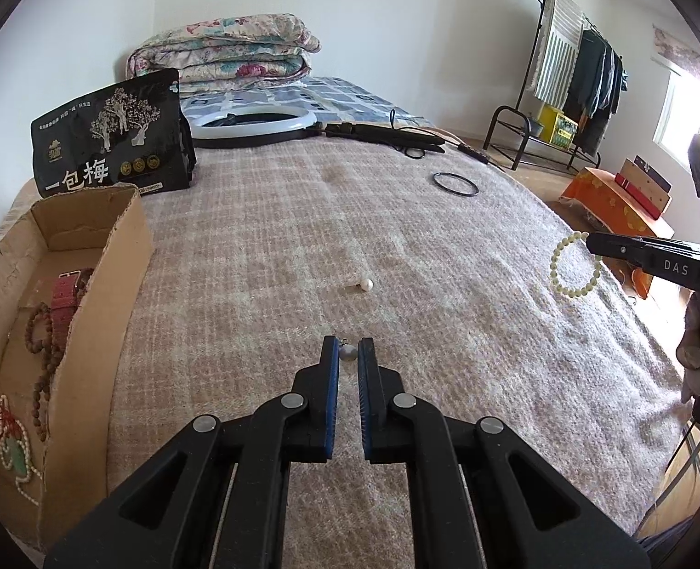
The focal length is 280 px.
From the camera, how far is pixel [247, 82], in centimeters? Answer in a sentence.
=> The camera sees pixel [247, 82] at a depth of 81.3 cm.
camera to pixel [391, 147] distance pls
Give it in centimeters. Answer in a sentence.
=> The z-distance from the camera to pixel [391, 147] is 44.6 cm.
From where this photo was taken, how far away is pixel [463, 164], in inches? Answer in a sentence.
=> Measured from the camera, pixel [463, 164] is 17.3 in away.
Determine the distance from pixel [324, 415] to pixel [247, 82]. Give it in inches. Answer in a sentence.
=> The estimated distance from pixel [247, 82] to pixel [324, 415] is 45.2 in.
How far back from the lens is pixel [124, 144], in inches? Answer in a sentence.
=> The estimated depth of pixel [124, 144] from the camera is 8.5 in.
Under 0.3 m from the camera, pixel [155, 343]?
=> yes
